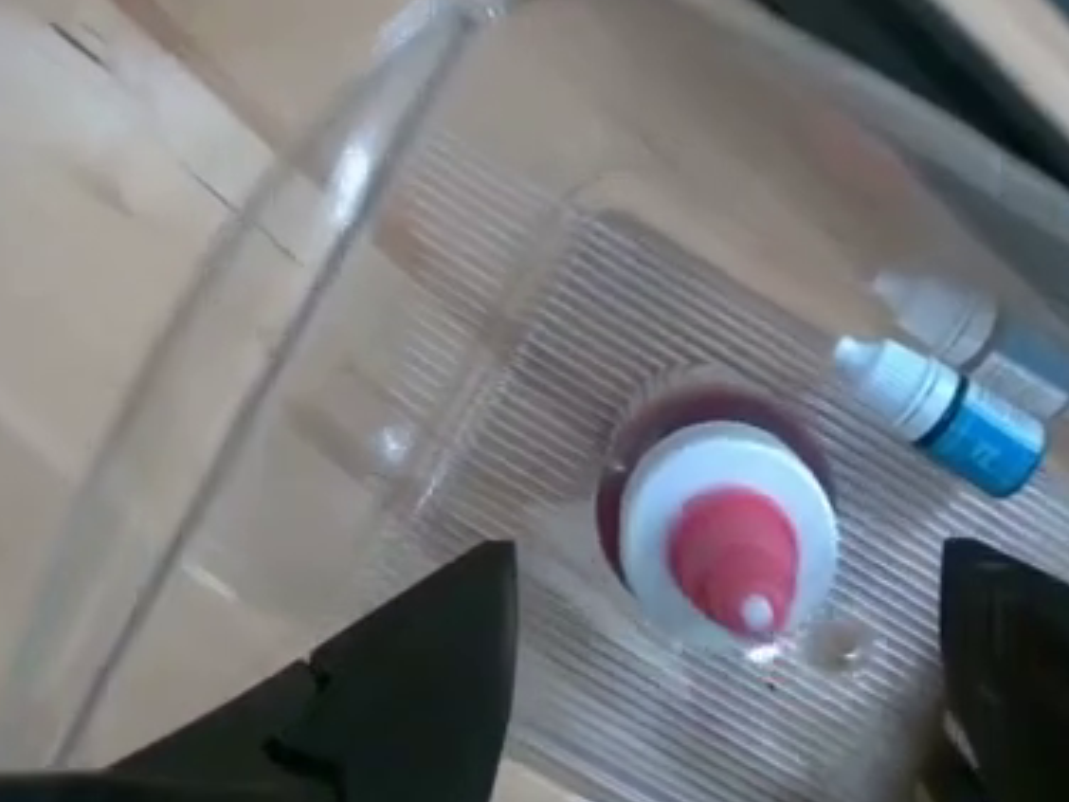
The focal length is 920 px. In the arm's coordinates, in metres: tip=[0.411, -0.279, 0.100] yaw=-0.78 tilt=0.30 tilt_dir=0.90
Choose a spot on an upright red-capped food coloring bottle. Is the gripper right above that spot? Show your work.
Upright red-capped food coloring bottle: at (720, 530)
Where the gripper would land: (732, 574)
Error right in the picture ≈ -0.001 m
Error up in the picture ≈ 0.006 m
Picture right, in the arm's axes = (cos(yaw), sin(yaw)) = (cos(-0.78), sin(-0.78)) = (0.711, -0.703)
Picture up, in the arm's axes = (-sin(yaw), cos(yaw)) = (0.703, 0.711)
Move = error right × picture right + error up × picture up = -0.001 × (0.711, -0.703) + 0.006 × (0.703, 0.711) = (0.004, 0.005) m
Target = tip + move = (0.411, -0.279) + (0.004, 0.005) = (0.415, -0.274) m
Length of the move = √(0.004² + 0.005²) = 0.006 m
Lined up (within 0.02 m)? 0.006 < 0.02, so yes
